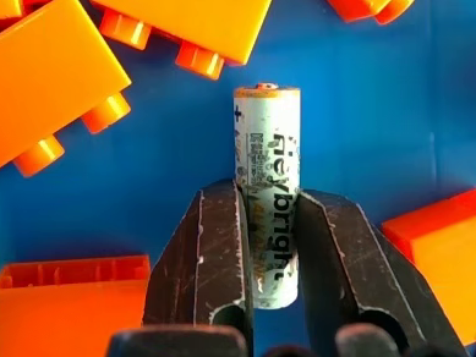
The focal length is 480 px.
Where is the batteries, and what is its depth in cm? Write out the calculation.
Position in the image: (266, 185)
Endpoints: (267, 84), (267, 309)
Span in pixels = 309 − 84 = 225 px
True span ≈ 5.0 cm
Depth = focal length × true span ÷ span in pixels = 480 × 5.0 ÷ 225 = 10.7 cm
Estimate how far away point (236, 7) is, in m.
0.097
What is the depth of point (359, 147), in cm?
12.8
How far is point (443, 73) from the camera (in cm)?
12.8
